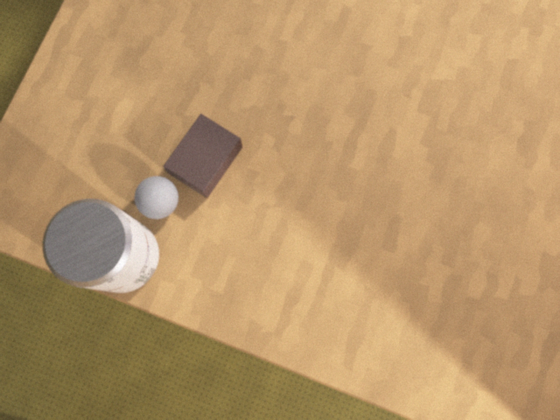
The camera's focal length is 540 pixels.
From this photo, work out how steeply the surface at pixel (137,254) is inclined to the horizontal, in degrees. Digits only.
90
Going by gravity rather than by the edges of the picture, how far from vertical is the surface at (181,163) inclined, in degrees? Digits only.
90
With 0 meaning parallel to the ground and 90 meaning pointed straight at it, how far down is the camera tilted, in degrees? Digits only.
79
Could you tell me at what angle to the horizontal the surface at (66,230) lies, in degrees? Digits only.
0
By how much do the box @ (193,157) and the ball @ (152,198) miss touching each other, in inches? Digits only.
0.3
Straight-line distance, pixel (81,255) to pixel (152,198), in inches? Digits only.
4.0
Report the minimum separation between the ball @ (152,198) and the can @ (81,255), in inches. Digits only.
0.3
